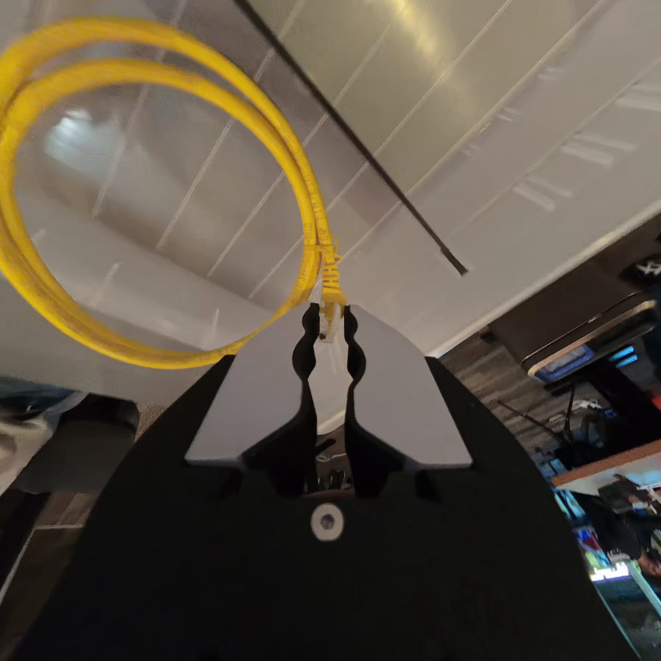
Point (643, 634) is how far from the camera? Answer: Approximately 358.3 cm
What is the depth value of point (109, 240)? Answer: Approximately 17.3 cm
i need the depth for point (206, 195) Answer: Approximately 16.5 cm
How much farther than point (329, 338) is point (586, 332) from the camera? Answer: Approximately 81.0 cm
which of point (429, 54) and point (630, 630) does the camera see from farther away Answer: Point (630, 630)
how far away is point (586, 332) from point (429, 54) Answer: Approximately 116.7 cm
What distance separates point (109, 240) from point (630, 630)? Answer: Approximately 677.9 cm
